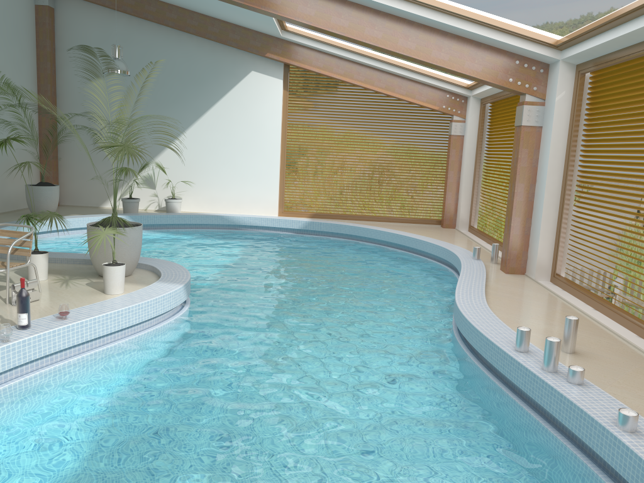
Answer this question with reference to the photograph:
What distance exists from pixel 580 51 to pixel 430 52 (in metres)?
1.98

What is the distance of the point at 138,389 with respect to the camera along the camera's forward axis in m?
4.44

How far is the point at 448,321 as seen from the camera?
22.0 feet

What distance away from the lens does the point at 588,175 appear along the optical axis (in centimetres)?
1593

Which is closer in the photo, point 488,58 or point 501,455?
point 501,455

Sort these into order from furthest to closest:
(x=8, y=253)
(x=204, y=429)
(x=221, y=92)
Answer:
(x=221, y=92), (x=8, y=253), (x=204, y=429)

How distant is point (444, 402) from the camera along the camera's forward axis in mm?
4498

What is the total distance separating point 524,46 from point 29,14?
428 inches

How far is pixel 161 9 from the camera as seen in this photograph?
12673 millimetres

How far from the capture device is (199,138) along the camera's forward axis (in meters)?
13.4

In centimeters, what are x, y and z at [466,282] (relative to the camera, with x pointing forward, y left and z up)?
(732, -190, -54)

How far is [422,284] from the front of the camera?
8.55 m

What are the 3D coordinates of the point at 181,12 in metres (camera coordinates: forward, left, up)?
(12.67, 3.19, 5.19)

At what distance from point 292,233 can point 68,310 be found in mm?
8176

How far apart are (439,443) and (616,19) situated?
4.80m

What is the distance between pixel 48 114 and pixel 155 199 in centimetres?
310

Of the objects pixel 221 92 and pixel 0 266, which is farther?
pixel 221 92

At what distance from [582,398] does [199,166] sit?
1116 centimetres

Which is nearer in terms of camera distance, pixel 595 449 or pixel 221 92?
pixel 595 449

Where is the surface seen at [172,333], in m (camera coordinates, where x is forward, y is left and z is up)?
(5.80, 1.56, -0.95)

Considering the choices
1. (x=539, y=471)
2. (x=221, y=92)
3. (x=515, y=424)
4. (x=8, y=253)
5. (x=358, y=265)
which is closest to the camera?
(x=539, y=471)

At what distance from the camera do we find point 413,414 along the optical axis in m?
4.26

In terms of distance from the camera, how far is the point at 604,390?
4269mm
